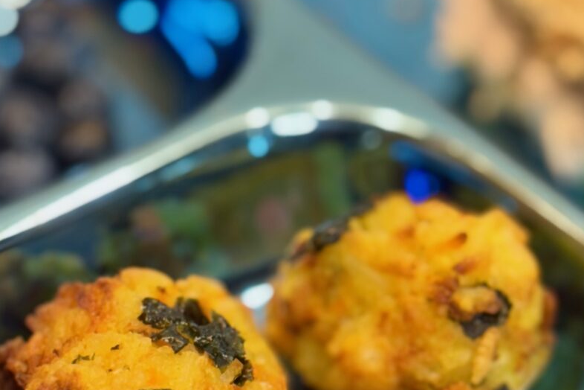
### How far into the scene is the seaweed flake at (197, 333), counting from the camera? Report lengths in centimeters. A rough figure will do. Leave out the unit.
17

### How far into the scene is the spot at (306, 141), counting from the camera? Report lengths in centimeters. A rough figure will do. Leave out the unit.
23

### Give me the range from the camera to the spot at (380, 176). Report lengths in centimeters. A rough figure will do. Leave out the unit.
23

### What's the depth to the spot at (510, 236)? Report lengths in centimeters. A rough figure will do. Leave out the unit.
19

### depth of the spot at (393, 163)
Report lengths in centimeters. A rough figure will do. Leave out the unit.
23

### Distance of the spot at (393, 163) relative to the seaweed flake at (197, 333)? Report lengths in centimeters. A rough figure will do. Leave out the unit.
7

